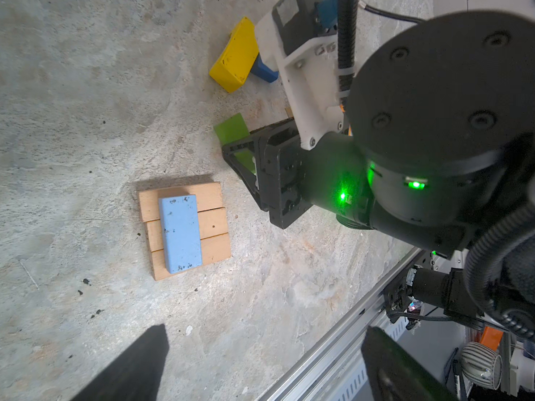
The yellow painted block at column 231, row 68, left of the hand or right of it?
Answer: left
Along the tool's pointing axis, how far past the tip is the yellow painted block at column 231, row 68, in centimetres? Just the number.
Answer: 19.8
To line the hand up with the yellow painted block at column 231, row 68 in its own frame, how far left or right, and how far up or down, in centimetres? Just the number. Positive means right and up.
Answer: -3.0, 8.8
